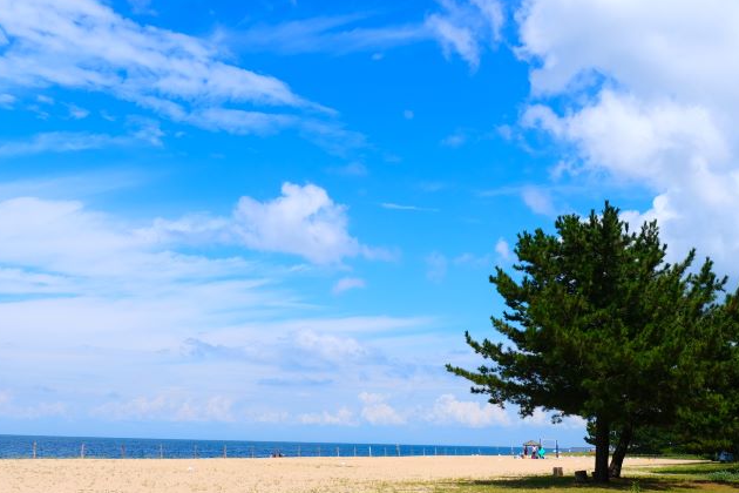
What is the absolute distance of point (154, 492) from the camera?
3191 centimetres

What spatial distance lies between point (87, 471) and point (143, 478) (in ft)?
23.1

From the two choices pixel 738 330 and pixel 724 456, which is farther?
pixel 724 456

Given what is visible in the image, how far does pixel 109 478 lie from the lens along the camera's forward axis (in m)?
40.0

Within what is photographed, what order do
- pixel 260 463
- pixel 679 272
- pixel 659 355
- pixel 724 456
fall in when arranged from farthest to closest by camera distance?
pixel 724 456
pixel 260 463
pixel 679 272
pixel 659 355

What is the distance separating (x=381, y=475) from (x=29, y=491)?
21.0 metres

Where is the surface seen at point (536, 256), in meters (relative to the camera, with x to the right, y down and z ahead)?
(7.23, 0.45, 35.71)

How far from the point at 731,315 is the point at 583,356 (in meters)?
12.6

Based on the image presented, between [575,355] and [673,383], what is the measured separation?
3.79 m

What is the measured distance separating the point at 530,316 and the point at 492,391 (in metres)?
4.20

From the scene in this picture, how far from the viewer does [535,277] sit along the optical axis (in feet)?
119

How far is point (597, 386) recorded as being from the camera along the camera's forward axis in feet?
104

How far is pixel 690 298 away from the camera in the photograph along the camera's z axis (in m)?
36.7

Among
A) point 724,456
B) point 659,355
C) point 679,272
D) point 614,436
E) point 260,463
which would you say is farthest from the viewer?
point 724,456

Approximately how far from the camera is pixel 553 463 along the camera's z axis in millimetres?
74904

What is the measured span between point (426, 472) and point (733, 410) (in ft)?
73.0

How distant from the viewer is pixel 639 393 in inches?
1286

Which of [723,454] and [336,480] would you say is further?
[723,454]

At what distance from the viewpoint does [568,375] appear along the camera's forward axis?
3335 cm

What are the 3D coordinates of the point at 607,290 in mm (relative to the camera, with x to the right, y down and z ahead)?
(10207, 1913, 35617)

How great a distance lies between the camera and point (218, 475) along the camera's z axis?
1749 inches

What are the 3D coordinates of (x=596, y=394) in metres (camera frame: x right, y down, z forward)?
(8.74, 5.75, 31.89)
